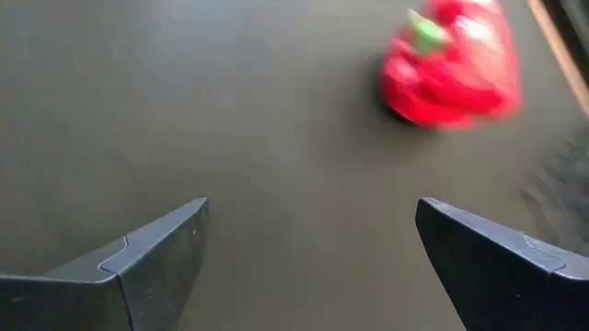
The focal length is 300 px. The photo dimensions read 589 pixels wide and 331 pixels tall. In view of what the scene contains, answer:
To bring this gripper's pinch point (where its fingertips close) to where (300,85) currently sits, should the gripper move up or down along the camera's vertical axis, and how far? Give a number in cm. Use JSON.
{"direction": "up", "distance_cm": 6.5}

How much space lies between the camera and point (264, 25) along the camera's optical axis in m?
0.170

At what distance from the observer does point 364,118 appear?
0.619ft

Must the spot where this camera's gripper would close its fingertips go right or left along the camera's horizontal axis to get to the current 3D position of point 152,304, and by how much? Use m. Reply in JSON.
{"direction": "left", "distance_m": 0.044}

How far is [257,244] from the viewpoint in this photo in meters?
0.146

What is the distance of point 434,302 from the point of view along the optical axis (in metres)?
0.185

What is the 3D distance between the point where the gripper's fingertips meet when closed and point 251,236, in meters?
0.051

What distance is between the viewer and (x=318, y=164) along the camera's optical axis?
0.168m

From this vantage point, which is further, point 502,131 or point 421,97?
point 502,131

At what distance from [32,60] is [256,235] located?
121 mm

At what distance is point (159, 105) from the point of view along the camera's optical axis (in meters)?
0.139

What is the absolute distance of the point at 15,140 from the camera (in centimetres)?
11.5

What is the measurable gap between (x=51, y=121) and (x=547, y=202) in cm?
34.9

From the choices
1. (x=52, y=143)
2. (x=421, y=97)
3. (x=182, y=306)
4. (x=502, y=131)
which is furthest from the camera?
(x=502, y=131)

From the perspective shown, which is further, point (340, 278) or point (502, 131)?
point (502, 131)

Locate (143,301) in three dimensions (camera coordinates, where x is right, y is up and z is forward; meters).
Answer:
(-0.034, -0.030, 0.066)

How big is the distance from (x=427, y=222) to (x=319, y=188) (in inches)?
2.86

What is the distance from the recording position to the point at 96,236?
0.120 metres

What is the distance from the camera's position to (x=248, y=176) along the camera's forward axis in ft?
0.493

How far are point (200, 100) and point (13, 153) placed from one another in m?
0.075

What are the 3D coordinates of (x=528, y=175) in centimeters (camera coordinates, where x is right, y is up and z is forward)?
(20.1, -0.8, 25.3)

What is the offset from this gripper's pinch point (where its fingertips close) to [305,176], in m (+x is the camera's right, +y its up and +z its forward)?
(-0.005, 0.012, 0.054)

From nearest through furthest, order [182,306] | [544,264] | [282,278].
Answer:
1. [544,264]
2. [182,306]
3. [282,278]

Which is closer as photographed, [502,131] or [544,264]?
[544,264]

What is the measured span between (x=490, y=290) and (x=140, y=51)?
162 millimetres

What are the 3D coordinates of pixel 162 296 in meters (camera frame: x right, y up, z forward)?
(-0.033, -0.032, 0.074)

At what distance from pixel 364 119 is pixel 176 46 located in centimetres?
11.5
